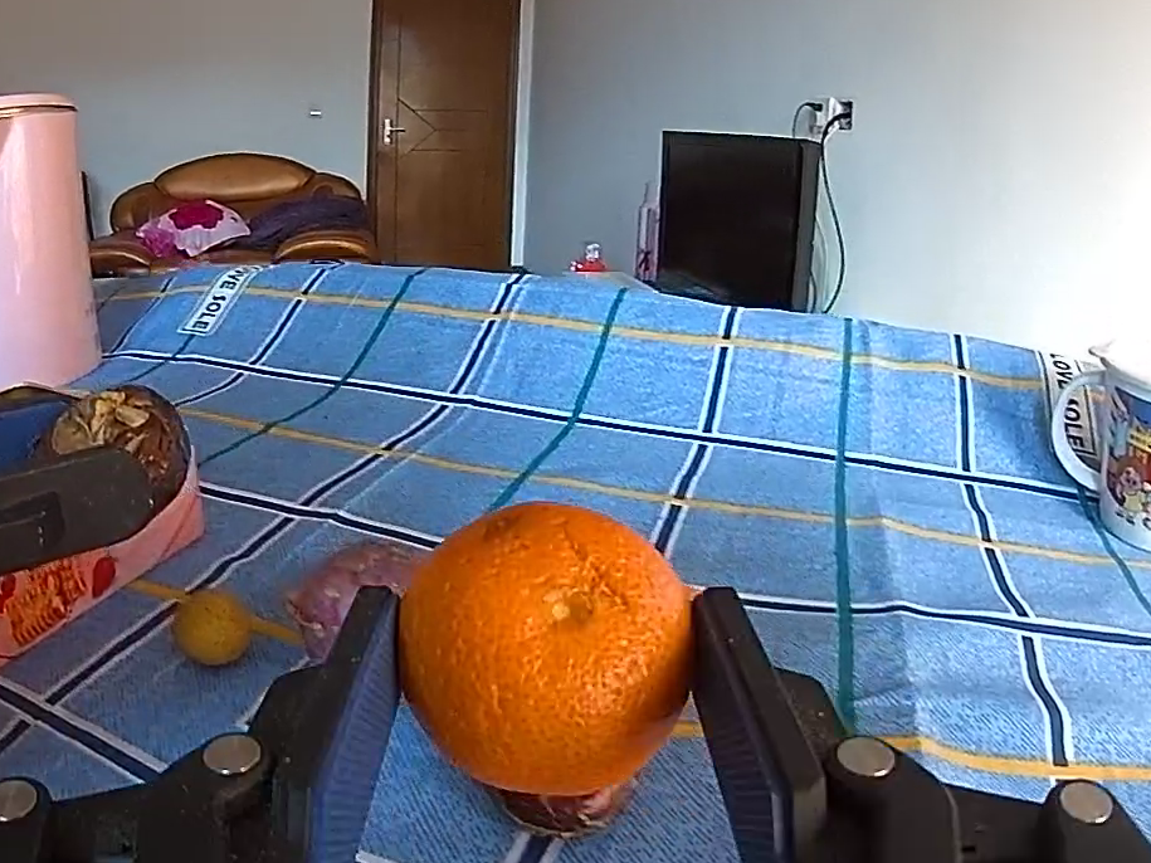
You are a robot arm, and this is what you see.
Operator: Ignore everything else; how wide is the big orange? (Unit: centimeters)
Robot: 4.2
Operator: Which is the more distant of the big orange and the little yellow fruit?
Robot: little yellow fruit
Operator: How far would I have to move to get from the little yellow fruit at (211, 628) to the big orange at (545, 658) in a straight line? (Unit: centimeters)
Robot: 17.0
